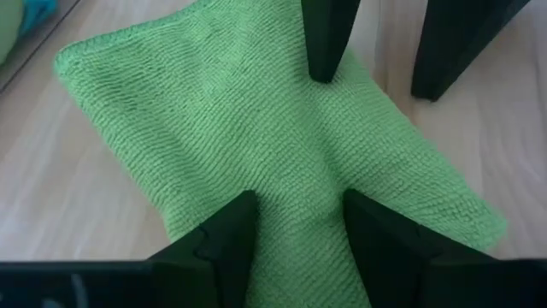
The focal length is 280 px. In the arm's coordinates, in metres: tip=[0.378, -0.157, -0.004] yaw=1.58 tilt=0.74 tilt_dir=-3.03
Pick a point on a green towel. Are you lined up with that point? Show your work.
Green towel: pixel (217, 121)
Spot straight below the gripper: (301, 205)
Gap right in the picture ≈ -0.033 m
Gap up in the picture ≈ 0.033 m
Picture right, in the arm's axes = (cos(yaw), sin(yaw)) = (cos(1.58), sin(1.58)) = (-0.009, 1.000)
Picture up, in the arm's axes = (-sin(yaw), cos(yaw)) = (-1.000, -0.009)
Move = gap right × picture right + gap up × picture up = -0.033 × (-0.009, 1.000) + 0.033 × (-1.000, -0.009) = (-0.033, -0.033) m
Goal = tip + move = (0.378, -0.157) + (-0.033, -0.033) = (0.345, -0.190) m
Length of the move = √((-0.033)² + (-0.033)²) = 0.047 m
Lined up (within 0.02 m)? 0.047 ≥ 0.02, so no
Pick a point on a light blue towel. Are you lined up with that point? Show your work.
Light blue towel: pixel (29, 24)
Spot straight below the gripper: (301, 205)
Gap right in the picture ≈ -0.164 m
Gap up in the picture ≈ 0.117 m
Picture right, in the arm's axes = (cos(yaw), sin(yaw)) = (cos(1.58), sin(1.58)) = (-0.009, 1.000)
Picture up, in the arm's axes = (-sin(yaw), cos(yaw)) = (-1.000, -0.009)
Move = gap right × picture right + gap up × picture up = -0.164 × (-0.009, 1.000) + 0.117 × (-1.000, -0.009) = (-0.116, -0.165) m
Goal = tip + move = (0.378, -0.157) + (-0.116, -0.165) = (0.262, -0.322) m
Length of the move = √((-0.116)² + (-0.165)²) = 0.202 m
Lined up (within 0.02 m)? 0.202 ≥ 0.02, so no
